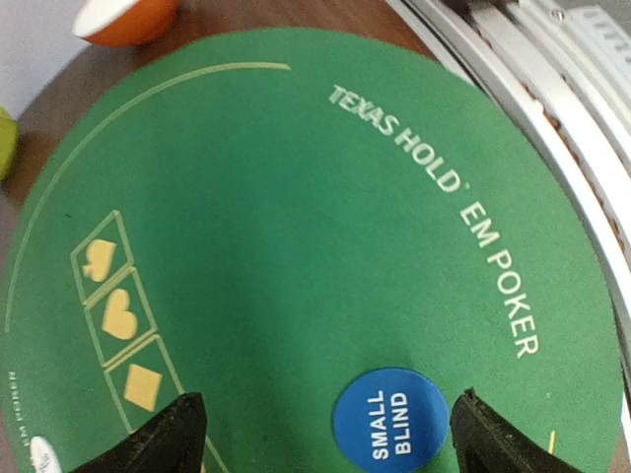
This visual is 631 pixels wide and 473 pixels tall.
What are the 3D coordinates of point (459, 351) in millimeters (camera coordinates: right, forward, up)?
(56, 125, -43)

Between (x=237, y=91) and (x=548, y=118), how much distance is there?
0.593 feet

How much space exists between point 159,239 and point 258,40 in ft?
0.48

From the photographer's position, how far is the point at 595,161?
12.6 centimetres

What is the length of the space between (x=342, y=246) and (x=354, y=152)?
47 millimetres

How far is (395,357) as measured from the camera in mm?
131

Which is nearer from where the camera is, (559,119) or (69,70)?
(559,119)

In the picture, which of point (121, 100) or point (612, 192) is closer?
point (612, 192)

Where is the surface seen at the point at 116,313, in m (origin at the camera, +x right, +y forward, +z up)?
(-0.127, 0.172, -0.041)

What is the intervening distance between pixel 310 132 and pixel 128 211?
0.13m

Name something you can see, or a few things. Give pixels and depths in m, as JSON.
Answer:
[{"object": "blue disc", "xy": [388, 427], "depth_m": 0.122}]

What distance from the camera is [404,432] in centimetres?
12.0

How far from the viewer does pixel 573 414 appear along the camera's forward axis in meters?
0.10

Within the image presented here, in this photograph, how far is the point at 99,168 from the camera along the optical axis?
0.680 feet

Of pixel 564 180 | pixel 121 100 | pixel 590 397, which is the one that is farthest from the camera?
pixel 121 100

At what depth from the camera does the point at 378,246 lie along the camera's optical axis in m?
0.14

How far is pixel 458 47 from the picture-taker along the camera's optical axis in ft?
0.53

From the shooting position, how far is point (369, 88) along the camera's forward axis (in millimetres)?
163
